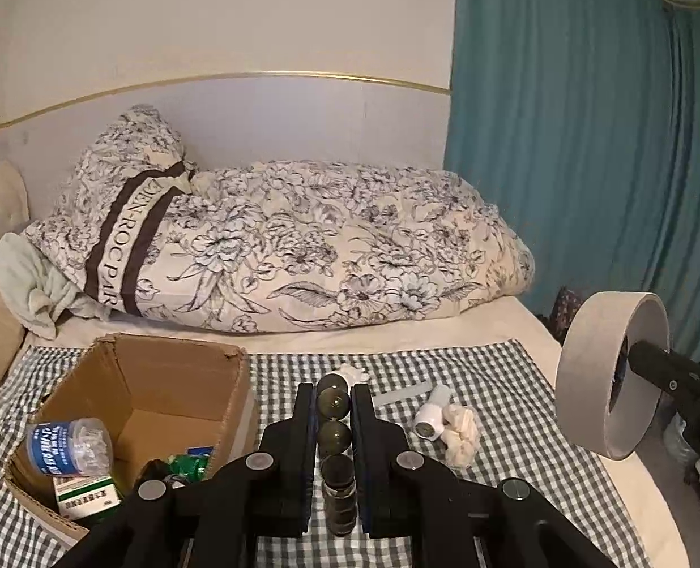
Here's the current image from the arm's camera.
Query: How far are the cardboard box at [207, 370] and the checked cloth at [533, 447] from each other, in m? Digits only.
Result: 0.50
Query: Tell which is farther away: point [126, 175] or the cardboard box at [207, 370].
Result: point [126, 175]
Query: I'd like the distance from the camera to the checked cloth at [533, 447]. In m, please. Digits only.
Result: 0.45
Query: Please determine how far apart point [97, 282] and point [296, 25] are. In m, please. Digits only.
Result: 1.13
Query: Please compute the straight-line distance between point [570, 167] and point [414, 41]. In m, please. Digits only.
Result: 0.96
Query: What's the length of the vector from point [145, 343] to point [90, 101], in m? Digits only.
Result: 1.35
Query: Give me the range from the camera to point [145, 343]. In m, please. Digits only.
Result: 0.40
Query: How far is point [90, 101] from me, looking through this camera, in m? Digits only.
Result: 1.03
